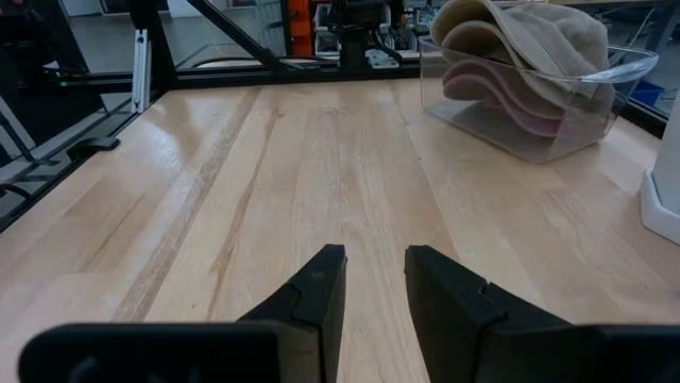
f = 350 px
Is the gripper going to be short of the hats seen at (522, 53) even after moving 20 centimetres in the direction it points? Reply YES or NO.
YES
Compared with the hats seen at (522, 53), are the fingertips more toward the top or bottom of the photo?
bottom
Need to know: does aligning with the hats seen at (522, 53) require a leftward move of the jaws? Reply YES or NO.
NO
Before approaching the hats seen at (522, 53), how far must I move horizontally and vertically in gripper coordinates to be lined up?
right: 16.8 centimetres, up: 6.8 centimetres
